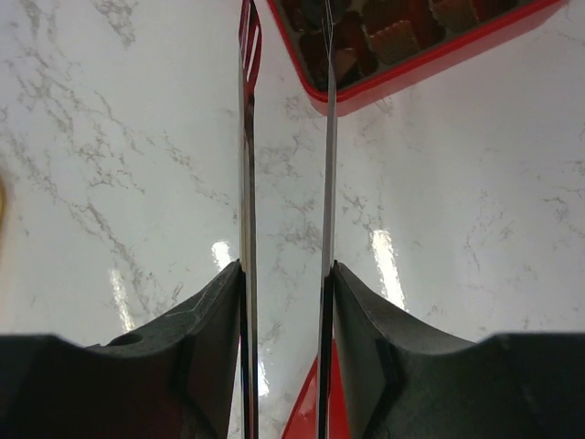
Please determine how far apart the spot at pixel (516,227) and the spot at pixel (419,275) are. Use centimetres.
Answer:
8.0 cm
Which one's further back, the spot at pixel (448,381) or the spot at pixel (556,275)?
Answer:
the spot at pixel (556,275)
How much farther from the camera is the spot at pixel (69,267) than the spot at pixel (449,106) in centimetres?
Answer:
6.5 cm
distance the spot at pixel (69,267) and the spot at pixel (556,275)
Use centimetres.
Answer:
40.8 cm
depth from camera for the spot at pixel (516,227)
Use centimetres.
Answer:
26.5 cm
